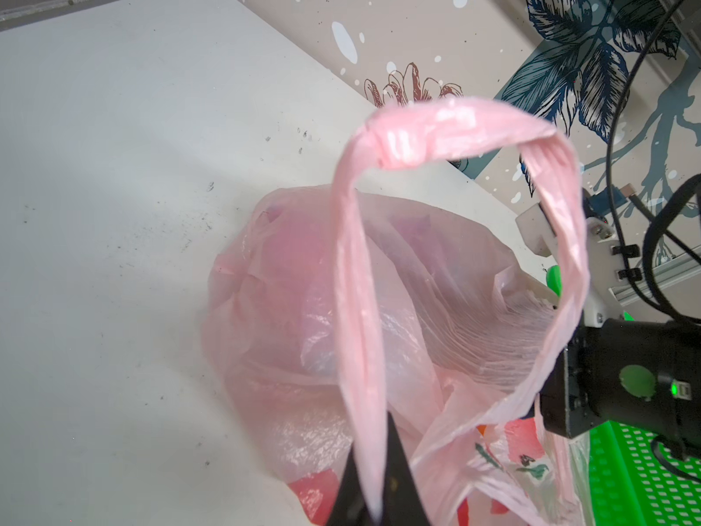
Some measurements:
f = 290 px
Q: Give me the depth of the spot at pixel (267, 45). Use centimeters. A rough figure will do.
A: 47 cm
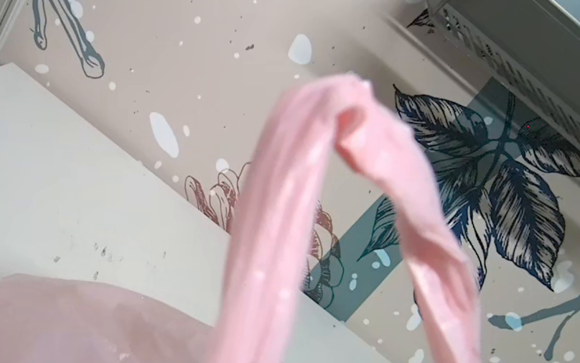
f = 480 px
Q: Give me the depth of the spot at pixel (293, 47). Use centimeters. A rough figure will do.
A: 64 cm
